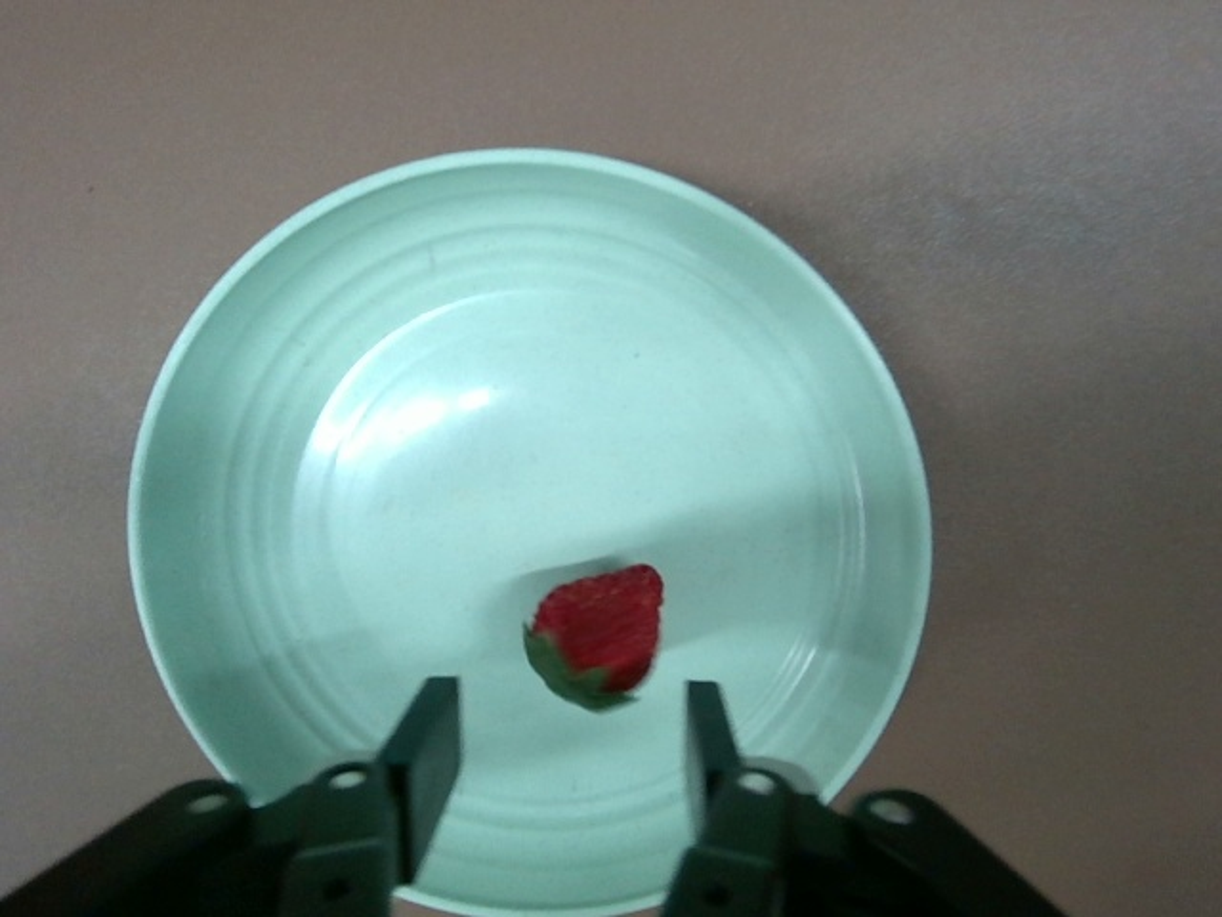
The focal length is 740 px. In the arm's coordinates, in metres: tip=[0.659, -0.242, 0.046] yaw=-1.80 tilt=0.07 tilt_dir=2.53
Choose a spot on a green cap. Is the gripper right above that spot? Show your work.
Green cap: pixel (562, 669)
Spot straight below the gripper: (574, 722)
Gap right in the picture: about -0.002 m
Gap up in the picture: about 0.014 m
Picture right, in the arm's axes = (cos(yaw), sin(yaw)) = (cos(-1.80), sin(-1.80)) = (-0.227, -0.974)
Picture up, in the arm's axes = (-sin(yaw), cos(yaw)) = (0.974, -0.227)
Move = gap right * picture right + gap up * picture up = -0.002 * (-0.227, -0.974) + 0.014 * (0.974, -0.227) = (0.014, -0.001) m
New position = tip + move = (0.659, -0.242) + (0.014, -0.001) = (0.673, -0.243) m
Distance to move = sqrt(0.014^2 + (-0.001)^2) = 0.014 m
Lined up (within 0.02 m)? 0.014 < 0.02, so yes
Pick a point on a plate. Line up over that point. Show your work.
Plate: pixel (249, 346)
Spot straight below the gripper: (574, 722)
Gap right in the picture: about -0.081 m
Gap up in the picture: about 0.090 m
Picture right, in the arm's axes = (cos(yaw), sin(yaw)) = (cos(-1.80), sin(-1.80)) = (-0.227, -0.974)
Picture up, in the arm's axes = (-sin(yaw), cos(yaw)) = (0.974, -0.227)
Move = gap right * picture right + gap up * picture up = -0.081 * (-0.227, -0.974) + 0.090 * (0.974, -0.227) = (0.106, 0.058) m
New position = tip + move = (0.659, -0.242) + (0.106, 0.058) = (0.765, -0.184) m
Distance to move = sqrt(0.106^2 + 0.058^2) = 0.121 m
Already lined up (within 0.02 m)? 0.121 >= 0.02, so no
